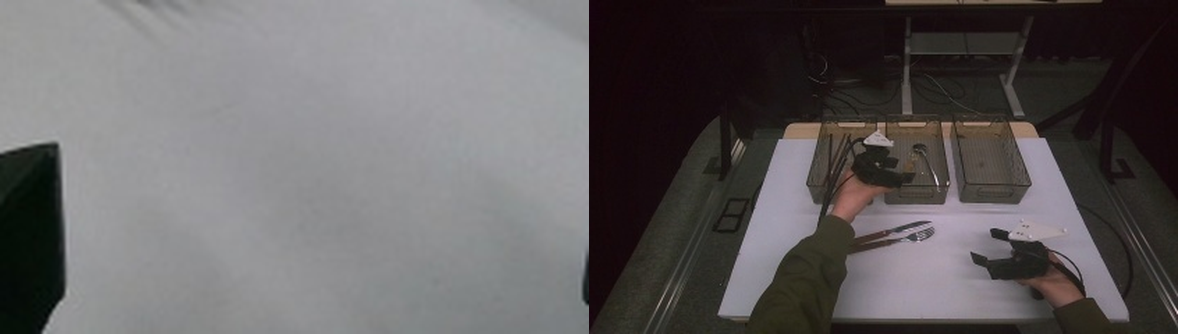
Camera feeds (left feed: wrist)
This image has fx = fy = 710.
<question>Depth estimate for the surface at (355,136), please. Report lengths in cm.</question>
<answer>16.4 centimeters.</answer>
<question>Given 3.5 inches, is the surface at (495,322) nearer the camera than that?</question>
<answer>No.</answer>
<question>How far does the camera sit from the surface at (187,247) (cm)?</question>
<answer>14.8 centimeters.</answer>
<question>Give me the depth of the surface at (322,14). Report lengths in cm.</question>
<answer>18.9 centimeters.</answer>
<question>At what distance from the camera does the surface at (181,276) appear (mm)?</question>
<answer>144 millimeters.</answer>
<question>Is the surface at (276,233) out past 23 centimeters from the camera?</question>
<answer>No.</answer>
